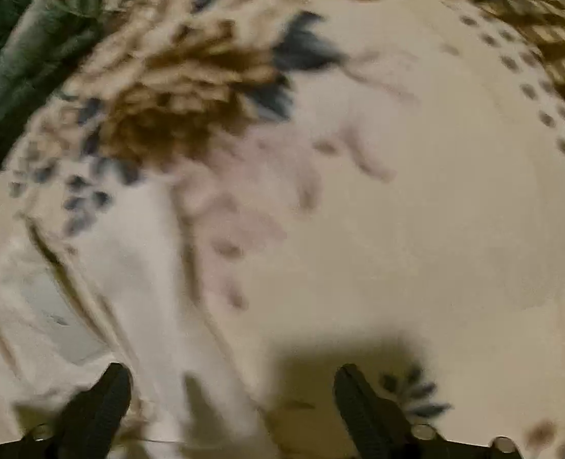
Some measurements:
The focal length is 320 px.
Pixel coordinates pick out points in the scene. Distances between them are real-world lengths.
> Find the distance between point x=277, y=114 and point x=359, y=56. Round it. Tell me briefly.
My estimate is 8 centimeters.
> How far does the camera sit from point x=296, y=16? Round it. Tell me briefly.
Roughly 22 centimeters from the viewpoint.
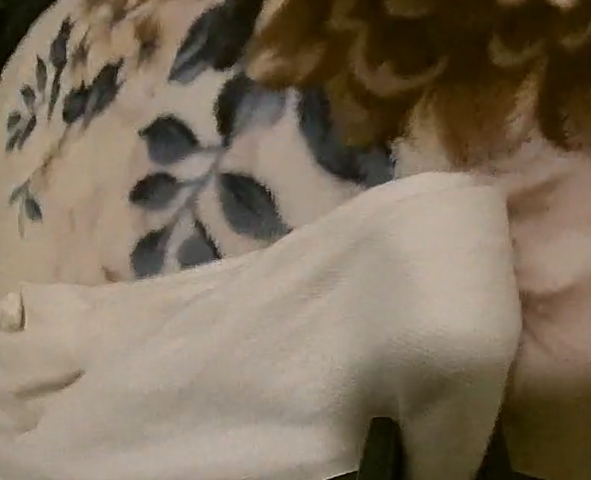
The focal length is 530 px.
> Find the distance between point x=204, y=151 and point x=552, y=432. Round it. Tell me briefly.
My estimate is 13 centimeters.
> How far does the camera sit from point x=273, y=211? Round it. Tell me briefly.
Roughly 15 centimeters from the viewpoint.
